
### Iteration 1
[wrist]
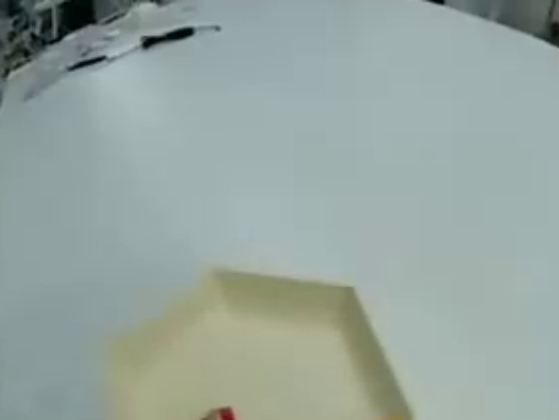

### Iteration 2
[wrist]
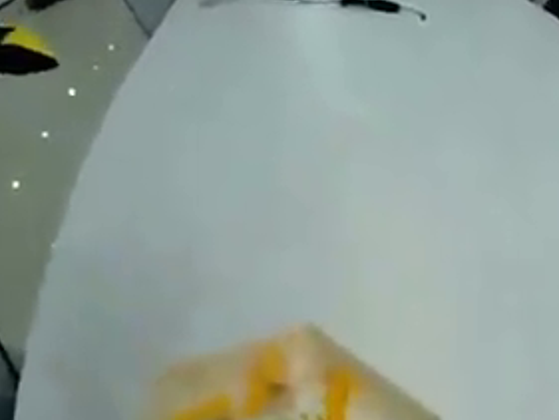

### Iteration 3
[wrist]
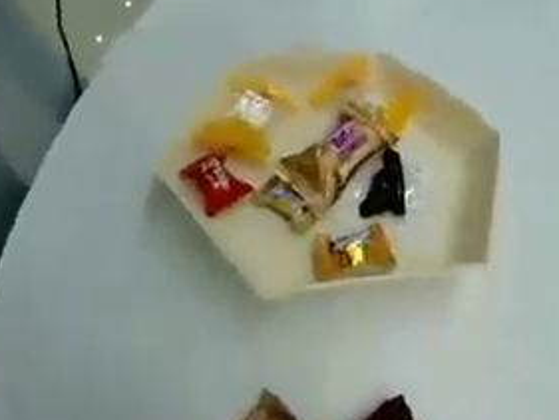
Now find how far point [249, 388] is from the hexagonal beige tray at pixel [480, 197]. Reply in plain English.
Straight-line distance, the hexagonal beige tray at pixel [480, 197] to point [249, 388]: 6.8 inches.
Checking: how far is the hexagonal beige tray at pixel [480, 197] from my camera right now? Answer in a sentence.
In camera coordinates, the hexagonal beige tray at pixel [480, 197] has a depth of 9.3 inches.
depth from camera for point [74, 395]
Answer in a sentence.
Looking through the camera, point [74, 395] is about 7.6 inches away.
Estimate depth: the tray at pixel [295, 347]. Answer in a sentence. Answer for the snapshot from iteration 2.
The estimated depth of the tray at pixel [295, 347] from the camera is 11.3 inches.
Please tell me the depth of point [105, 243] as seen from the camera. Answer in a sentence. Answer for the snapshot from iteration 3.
The range from the camera to point [105, 243] is 9.8 inches.
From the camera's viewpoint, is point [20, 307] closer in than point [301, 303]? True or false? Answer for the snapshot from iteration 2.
false
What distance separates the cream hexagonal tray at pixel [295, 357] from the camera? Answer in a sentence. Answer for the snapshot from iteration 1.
Judging by eye, the cream hexagonal tray at pixel [295, 357] is 11.6 inches from the camera.
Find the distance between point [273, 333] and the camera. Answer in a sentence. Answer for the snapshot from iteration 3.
Point [273, 333] is at a depth of 8.3 inches.
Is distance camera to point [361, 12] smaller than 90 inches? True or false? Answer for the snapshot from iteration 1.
true
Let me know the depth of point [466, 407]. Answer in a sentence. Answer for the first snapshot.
The distance between the lens and point [466, 407] is 9.8 inches.
